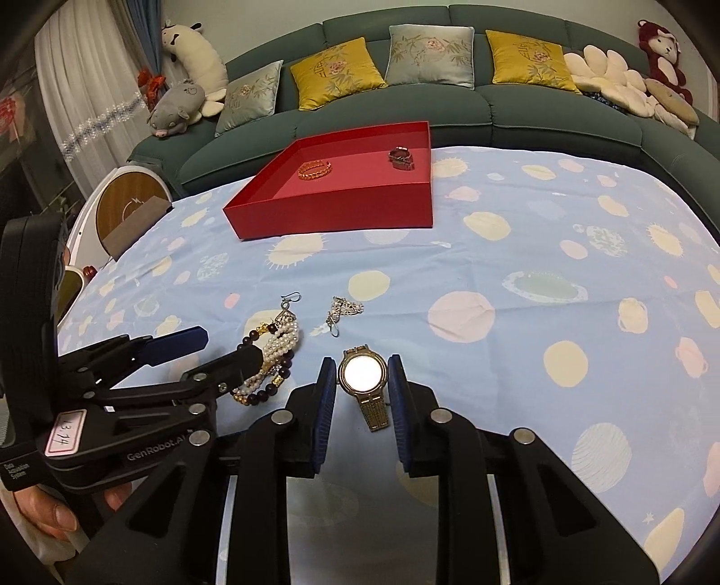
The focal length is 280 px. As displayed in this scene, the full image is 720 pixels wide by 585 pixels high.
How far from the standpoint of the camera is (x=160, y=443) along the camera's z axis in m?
0.071

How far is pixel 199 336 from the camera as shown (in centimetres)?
18.3

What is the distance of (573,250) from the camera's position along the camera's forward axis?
0.198 m

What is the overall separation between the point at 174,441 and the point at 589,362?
9.11 inches

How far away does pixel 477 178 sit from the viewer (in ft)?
1.014

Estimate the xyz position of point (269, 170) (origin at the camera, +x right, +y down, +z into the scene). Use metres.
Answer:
(-0.138, -0.185, 0.378)

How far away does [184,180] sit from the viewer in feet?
3.591

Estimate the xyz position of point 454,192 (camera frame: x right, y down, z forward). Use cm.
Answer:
(10.9, -11.5, 29.4)

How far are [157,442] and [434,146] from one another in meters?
1.005

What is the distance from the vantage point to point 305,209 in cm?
27.4

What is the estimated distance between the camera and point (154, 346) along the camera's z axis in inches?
5.83

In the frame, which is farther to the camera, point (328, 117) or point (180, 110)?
point (180, 110)

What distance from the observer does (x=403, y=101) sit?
80.6 cm

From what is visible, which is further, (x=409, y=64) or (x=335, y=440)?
(x=409, y=64)

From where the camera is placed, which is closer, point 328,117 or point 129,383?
point 129,383

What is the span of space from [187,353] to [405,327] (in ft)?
0.532

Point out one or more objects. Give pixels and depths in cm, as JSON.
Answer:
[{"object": "green sofa", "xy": [405, 107], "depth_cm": 78.7}, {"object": "gold watch", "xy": [362, 375], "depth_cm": 11.4}]

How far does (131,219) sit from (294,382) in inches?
28.09
